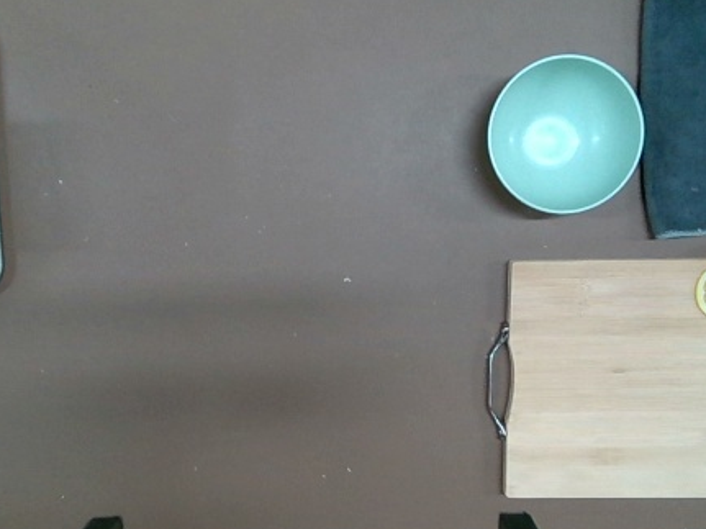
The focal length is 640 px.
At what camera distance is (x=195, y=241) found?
0.61 meters

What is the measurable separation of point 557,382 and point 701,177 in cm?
23.4

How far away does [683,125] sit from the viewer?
0.59 metres

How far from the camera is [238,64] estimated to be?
59.7cm

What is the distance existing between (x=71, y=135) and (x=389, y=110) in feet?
0.99

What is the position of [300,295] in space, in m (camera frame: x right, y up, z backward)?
(-0.051, -0.031, -0.616)

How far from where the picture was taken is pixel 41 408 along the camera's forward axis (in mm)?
635

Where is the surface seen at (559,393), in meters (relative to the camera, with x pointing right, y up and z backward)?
(0.200, -0.126, -0.608)

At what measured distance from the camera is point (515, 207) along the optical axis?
0.60m

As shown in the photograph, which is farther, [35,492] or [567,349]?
[35,492]

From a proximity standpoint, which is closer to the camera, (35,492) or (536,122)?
(536,122)

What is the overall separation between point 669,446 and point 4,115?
71.9 centimetres

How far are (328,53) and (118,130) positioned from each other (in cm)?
21.1

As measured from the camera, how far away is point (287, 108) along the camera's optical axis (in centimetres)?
60.0

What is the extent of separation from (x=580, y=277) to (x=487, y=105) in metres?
0.18

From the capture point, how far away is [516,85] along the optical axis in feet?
1.82

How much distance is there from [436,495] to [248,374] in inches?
8.92

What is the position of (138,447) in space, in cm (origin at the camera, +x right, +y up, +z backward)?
(-21.8, -18.7, -63.6)

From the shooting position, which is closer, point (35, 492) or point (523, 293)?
point (523, 293)

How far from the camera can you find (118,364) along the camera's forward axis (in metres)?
0.63

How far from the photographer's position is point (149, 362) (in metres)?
0.63
